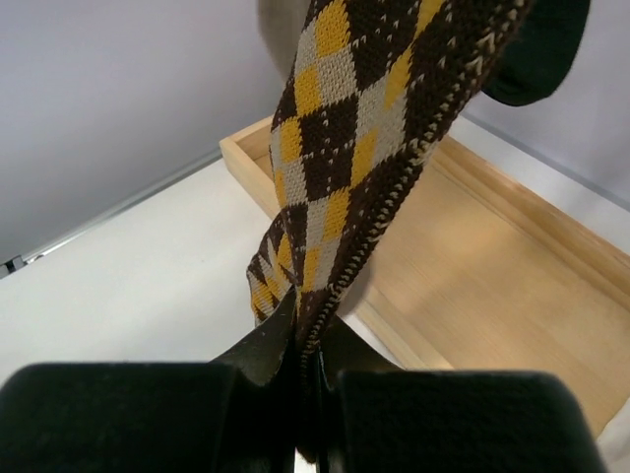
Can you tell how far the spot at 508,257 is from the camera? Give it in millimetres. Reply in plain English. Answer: The spot at 508,257 is at a depth of 436mm.
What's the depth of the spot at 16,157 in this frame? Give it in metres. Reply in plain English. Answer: The spot at 16,157 is at a depth of 0.445m.
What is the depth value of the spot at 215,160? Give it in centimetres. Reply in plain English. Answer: The range from the camera to the spot at 215,160 is 58.3cm.
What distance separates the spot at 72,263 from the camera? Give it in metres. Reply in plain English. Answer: The spot at 72,263 sits 0.455m from the camera.
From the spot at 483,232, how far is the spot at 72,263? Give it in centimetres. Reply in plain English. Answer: The direct distance between the spot at 483,232 and the spot at 72,263 works out to 49.1cm.
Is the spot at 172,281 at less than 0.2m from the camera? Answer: No
